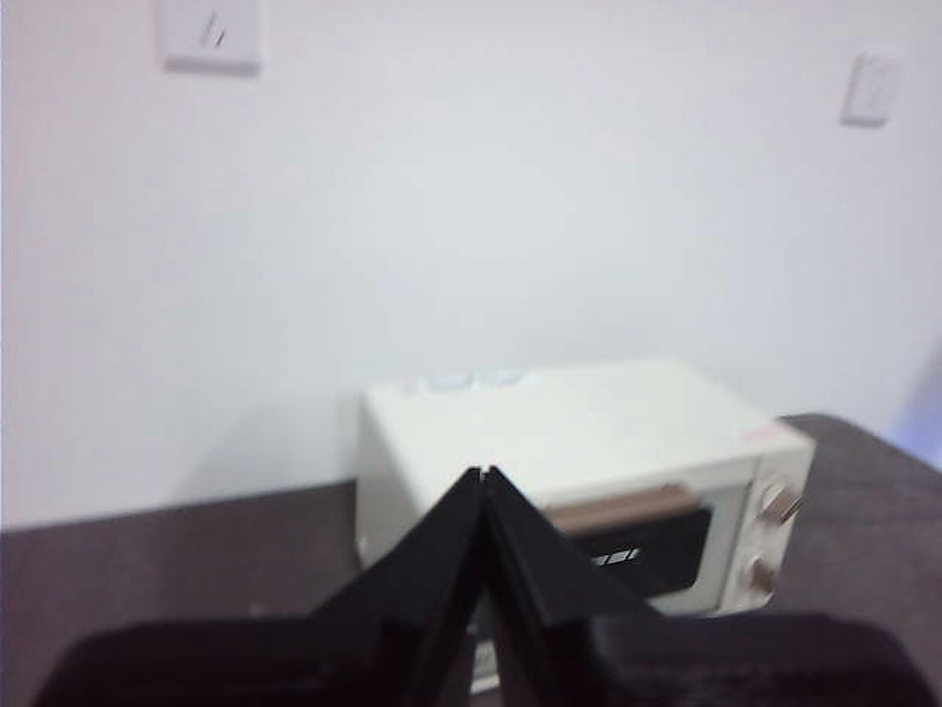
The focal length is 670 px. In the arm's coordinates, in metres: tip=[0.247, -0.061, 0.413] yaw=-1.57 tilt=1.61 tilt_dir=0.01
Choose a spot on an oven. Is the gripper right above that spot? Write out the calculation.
Oven: at (590, 455)
Where the gripper would land: below the picture
Offset right in the picture ≈ 0.097 m
Offset up in the picture ≈ 0.378 m
Picture right, in the arm's axes = (cos(yaw), sin(yaw)) = (cos(-1.57), sin(-1.57)) = (0.001, -1.000)
Picture up, in the arm's axes = (-sin(yaw), cos(yaw)) = (1.000, 0.001)
Move = offset right * picture right + offset up * picture up = 0.097 * (0.001, -1.000) + 0.378 * (1.000, 0.001) = (0.378, -0.097) m
Goal = tip + move = (0.247, -0.061) + (0.378, -0.097) = (0.625, -0.158) m
Length of the move = sqrt(0.378^2 + (-0.097)^2) = 0.390 m
Lined up (within 0.02 m)? 0.390 >= 0.02, so no
